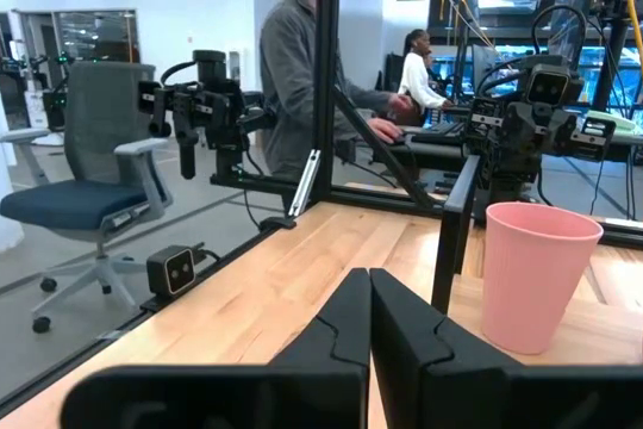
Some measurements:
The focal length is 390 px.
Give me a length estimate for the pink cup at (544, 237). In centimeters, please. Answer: around 12.2 centimeters
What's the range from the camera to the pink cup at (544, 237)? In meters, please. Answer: around 0.267 meters
